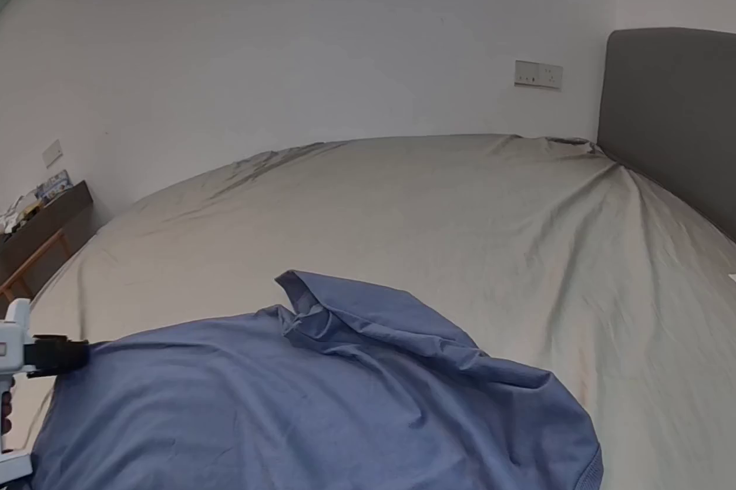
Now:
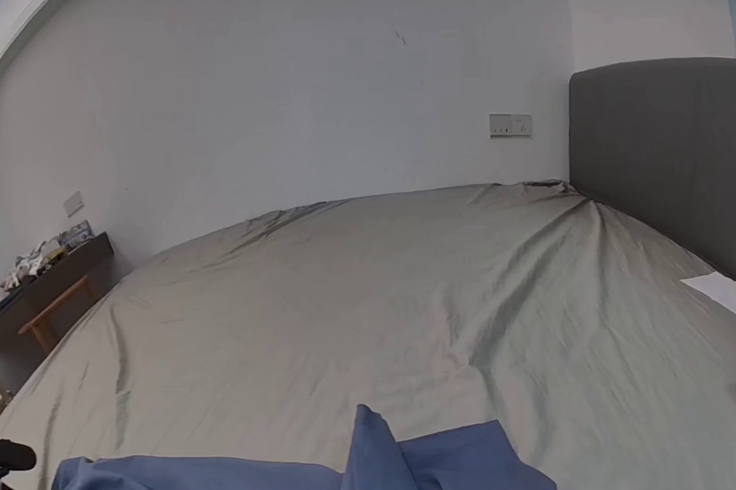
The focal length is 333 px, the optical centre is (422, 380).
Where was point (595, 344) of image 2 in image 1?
[652, 351]
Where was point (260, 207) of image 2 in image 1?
[251, 148]
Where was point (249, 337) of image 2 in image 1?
[217, 306]
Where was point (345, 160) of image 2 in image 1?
[349, 98]
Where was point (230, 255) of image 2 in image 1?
[211, 201]
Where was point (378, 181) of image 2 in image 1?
[384, 122]
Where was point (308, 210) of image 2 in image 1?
[304, 151]
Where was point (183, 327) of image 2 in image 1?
[147, 290]
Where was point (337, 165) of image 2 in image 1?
[339, 104]
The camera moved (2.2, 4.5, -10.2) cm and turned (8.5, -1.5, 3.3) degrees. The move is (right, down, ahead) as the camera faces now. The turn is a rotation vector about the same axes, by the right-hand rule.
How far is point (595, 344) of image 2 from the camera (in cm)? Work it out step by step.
Same point in image 1: (652, 351)
Lens distortion: too large to triangulate
Depth ≈ 38.5 cm
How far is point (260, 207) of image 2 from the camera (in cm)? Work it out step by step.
Same point in image 1: (251, 148)
Lens distortion: too large to triangulate
Depth ≈ 120.0 cm
